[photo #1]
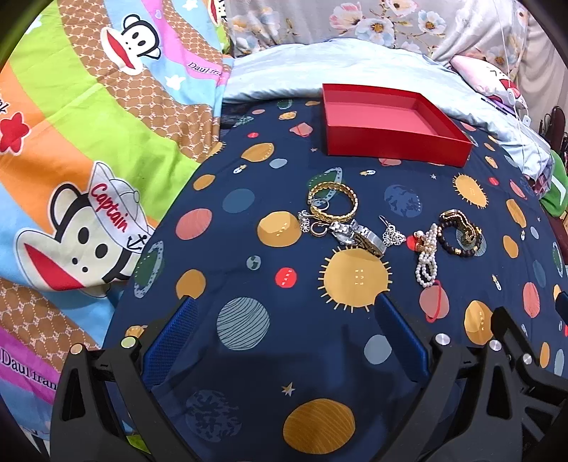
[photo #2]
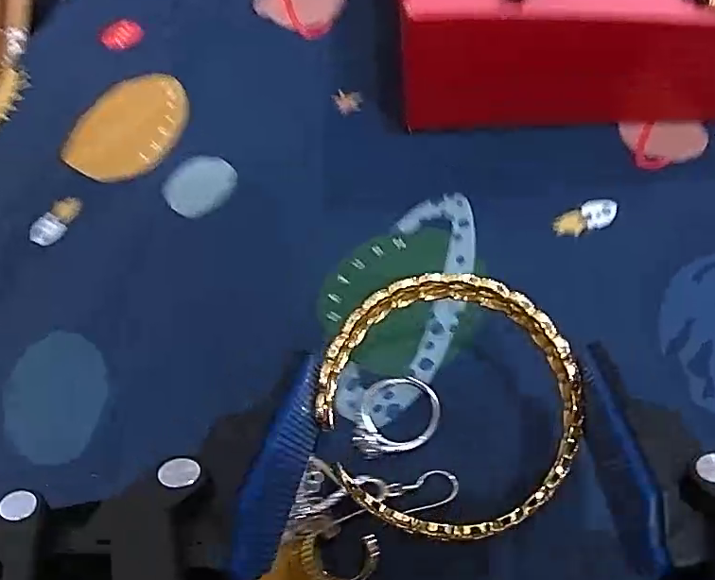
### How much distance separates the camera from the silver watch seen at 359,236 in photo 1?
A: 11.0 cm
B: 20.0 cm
B: 20.0 cm

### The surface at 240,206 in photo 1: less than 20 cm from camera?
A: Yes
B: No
B: No

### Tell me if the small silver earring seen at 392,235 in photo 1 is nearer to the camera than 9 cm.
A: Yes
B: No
B: No

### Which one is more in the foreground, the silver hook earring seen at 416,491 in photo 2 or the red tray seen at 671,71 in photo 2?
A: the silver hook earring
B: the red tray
A: the silver hook earring

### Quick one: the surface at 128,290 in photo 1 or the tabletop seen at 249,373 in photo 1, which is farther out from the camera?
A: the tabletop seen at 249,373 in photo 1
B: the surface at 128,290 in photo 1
B: the surface at 128,290 in photo 1

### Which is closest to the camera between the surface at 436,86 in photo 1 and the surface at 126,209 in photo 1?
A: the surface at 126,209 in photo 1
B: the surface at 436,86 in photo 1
A: the surface at 126,209 in photo 1

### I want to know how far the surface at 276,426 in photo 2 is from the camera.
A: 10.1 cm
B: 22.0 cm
A: 10.1 cm

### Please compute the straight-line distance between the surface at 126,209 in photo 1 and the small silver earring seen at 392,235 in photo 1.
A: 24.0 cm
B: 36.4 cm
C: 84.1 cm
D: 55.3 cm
B: 36.4 cm

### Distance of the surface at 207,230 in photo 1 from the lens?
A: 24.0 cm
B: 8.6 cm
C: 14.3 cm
A: 24.0 cm

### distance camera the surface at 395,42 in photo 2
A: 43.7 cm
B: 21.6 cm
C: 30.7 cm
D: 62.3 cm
B: 21.6 cm

